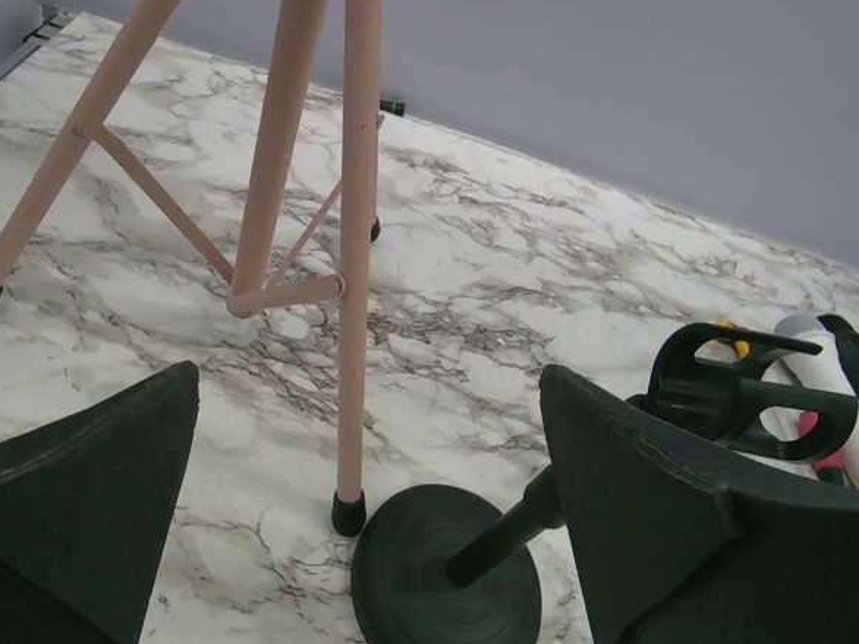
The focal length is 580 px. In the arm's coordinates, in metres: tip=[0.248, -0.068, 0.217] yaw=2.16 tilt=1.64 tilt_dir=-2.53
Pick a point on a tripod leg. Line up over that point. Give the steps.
Tripod leg: at (356, 239)
Spot straight below the gripper: (257, 609)
Offset right in the picture ≈ 0.003 m
Offset up in the picture ≈ 0.102 m
Picture right, in the arm's axes = (cos(yaw), sin(yaw)) = (cos(2.16), sin(2.16)) = (-0.556, 0.831)
Picture up, in the arm's axes = (-sin(yaw), cos(yaw)) = (-0.831, -0.556)
Move = offset right * picture right + offset up * picture up = 0.003 * (-0.556, 0.831) + 0.102 * (-0.831, -0.556) = (-0.086, -0.054) m
Goal = tip + move = (0.248, -0.068) + (-0.086, -0.054) = (0.162, -0.122) m
Distance to move = sqrt((-0.086)^2 + (-0.054)^2) = 0.102 m
Lined up before moving (within 0.02 m)? 0.102 >= 0.02, so no
